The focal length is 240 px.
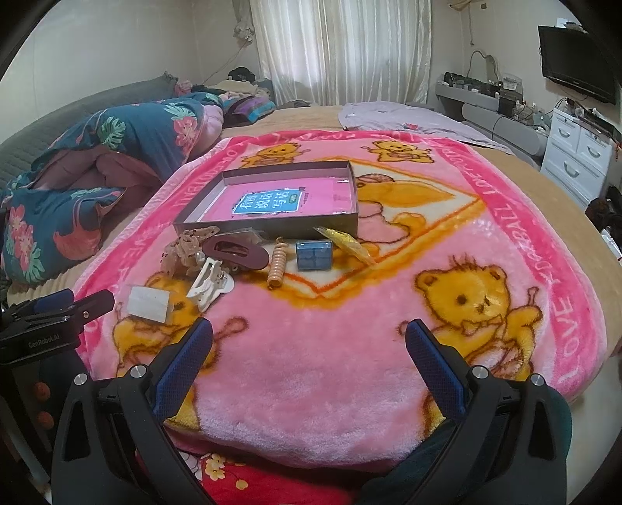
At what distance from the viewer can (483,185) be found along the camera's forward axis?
1.424 ft

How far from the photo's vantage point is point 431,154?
0.595 metres

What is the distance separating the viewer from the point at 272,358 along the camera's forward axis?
208 millimetres

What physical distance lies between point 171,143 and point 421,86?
9.545 ft

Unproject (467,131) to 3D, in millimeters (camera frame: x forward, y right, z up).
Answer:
(839, 762, 590)

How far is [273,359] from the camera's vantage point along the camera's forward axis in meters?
0.208

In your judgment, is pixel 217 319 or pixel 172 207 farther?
pixel 172 207

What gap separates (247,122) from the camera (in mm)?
1235

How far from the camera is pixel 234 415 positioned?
0.560 ft

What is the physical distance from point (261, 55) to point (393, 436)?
315.3 centimetres

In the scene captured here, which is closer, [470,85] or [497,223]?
[497,223]

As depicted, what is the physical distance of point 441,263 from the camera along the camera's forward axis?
0.912ft

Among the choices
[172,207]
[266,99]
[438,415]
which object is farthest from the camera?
[266,99]

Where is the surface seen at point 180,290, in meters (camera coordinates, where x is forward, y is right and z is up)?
(0.283, -0.169, -0.047)

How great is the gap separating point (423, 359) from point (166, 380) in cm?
10.2

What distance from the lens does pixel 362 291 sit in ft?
0.847

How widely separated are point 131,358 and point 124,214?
54.6 centimetres

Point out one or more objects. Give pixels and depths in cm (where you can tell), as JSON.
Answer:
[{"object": "white dresser", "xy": [579, 152]}, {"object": "small blue box", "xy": [314, 255], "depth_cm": 28.3}, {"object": "coiled hair tie", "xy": [277, 268]}, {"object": "maroon hair clip", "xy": [235, 251], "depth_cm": 28.9}, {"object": "sheer brown scrunchie", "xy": [185, 249], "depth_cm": 27.4}, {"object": "clear packet", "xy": [150, 303]}]
